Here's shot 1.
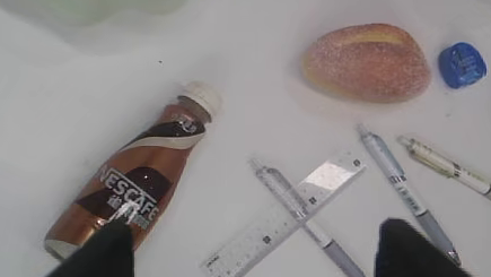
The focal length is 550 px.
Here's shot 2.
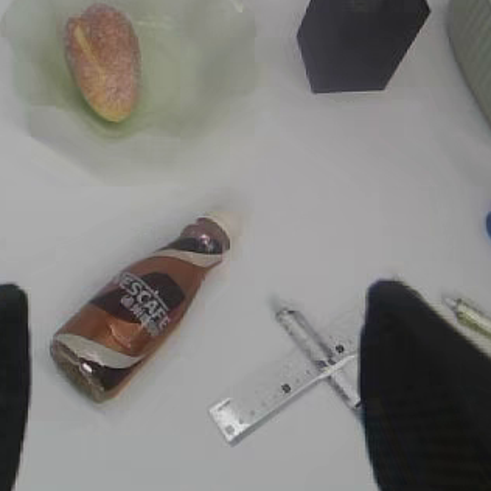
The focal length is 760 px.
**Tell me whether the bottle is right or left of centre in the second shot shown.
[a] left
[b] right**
[a] left

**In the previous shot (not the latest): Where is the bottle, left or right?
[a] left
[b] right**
[a] left

